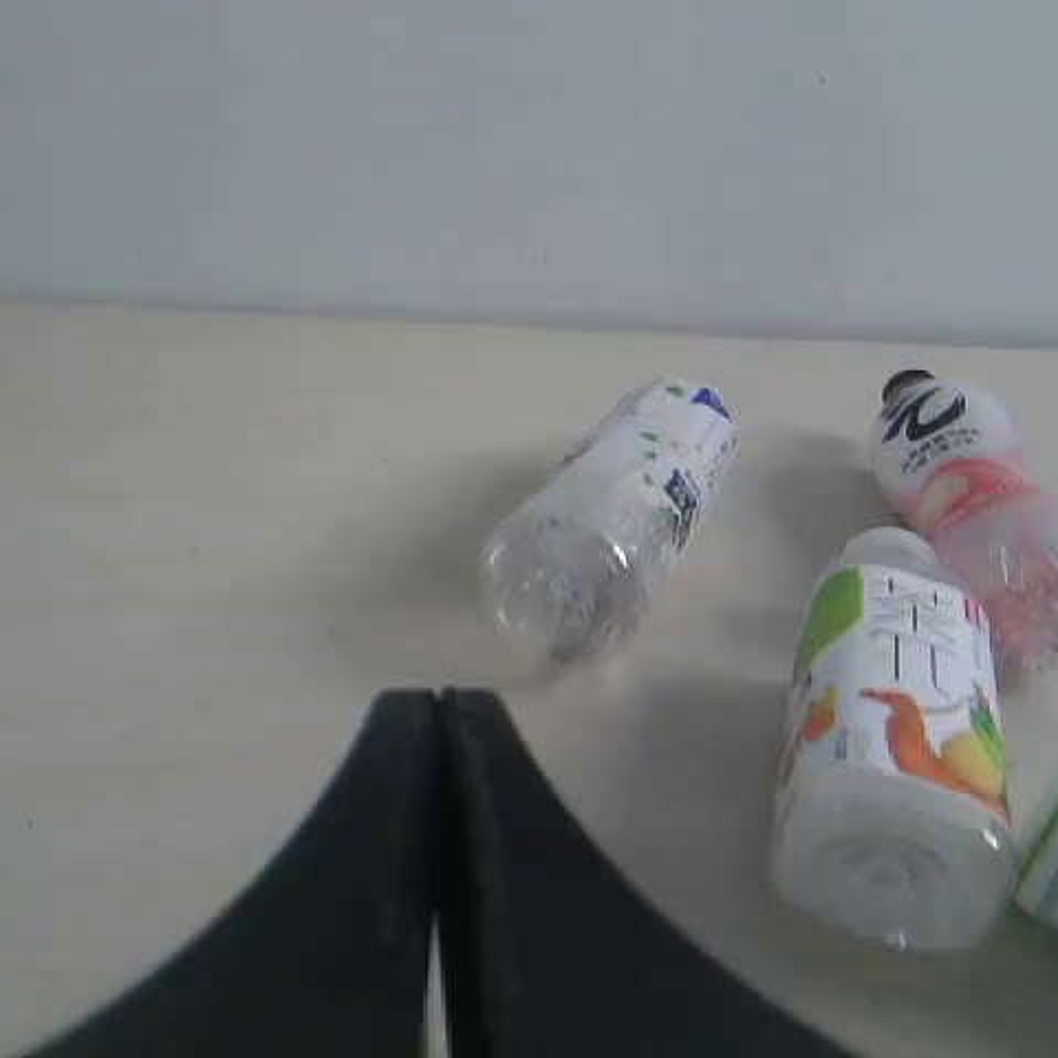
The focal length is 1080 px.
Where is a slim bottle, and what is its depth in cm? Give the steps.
Pixel: (616, 519)
Edge pixels: (563, 465), (666, 568)
Size in pixels = √((666 − 563)² + (568 − 465)²) = 146 px
Physical size ≈ 5.9 cm
Distance from the camera = focal length × physical size ÷ size in pixels = 1080 × 5.9 ÷ 146 = 43.6 cm
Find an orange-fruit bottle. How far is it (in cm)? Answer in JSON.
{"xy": [893, 730], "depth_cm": 32.2}
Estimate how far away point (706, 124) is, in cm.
67.2
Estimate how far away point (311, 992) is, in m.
0.06
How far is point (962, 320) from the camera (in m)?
0.78
